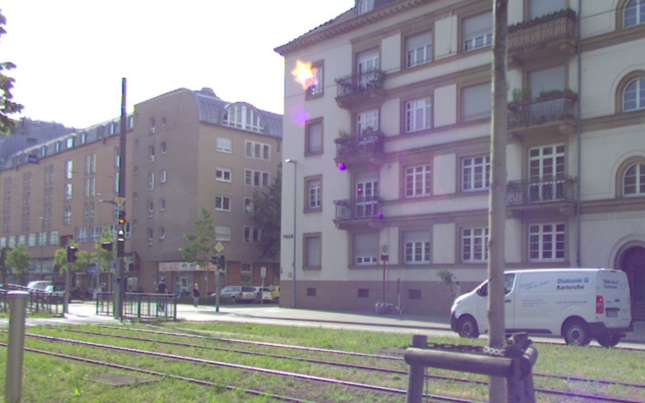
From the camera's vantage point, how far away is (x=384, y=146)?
34.7 m

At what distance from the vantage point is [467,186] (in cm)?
3105

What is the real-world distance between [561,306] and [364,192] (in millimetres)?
20819

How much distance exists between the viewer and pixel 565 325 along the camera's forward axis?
15.5m

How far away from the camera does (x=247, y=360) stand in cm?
1316

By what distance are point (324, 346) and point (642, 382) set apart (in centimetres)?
780

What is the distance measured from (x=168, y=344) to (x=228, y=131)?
50.8 metres

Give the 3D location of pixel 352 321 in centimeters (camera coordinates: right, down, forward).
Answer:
(137, 523, 3028)

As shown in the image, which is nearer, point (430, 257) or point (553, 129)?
point (553, 129)

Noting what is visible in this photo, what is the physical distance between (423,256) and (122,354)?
63.6 ft

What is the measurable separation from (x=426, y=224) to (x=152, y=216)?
44.1 m

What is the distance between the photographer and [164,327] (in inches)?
996

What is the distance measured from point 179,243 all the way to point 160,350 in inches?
2000

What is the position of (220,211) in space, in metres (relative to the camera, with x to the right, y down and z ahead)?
(-9.42, 0.95, 66.02)

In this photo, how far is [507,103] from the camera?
3.16m

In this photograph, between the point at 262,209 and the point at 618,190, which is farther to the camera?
the point at 262,209

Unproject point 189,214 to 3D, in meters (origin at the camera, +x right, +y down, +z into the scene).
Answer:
(-12.08, 1.31, 65.21)

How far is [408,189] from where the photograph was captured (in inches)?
1336

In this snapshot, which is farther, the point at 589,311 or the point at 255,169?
the point at 255,169

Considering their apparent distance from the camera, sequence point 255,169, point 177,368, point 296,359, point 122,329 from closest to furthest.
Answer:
point 177,368 < point 296,359 < point 122,329 < point 255,169

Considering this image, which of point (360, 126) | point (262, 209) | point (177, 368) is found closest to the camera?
point (177, 368)

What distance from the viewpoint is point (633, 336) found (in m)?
14.3

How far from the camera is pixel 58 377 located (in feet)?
35.9
